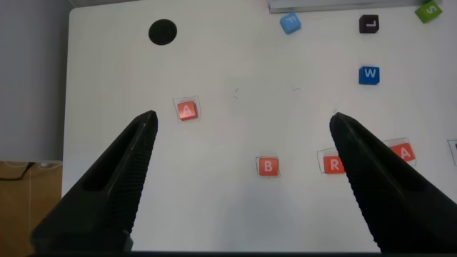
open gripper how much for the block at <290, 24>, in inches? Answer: The width across the block at <290, 24> works out to 1.3 inches.
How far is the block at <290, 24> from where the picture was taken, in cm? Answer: The block at <290, 24> sits 43.9 centimetres from the camera.
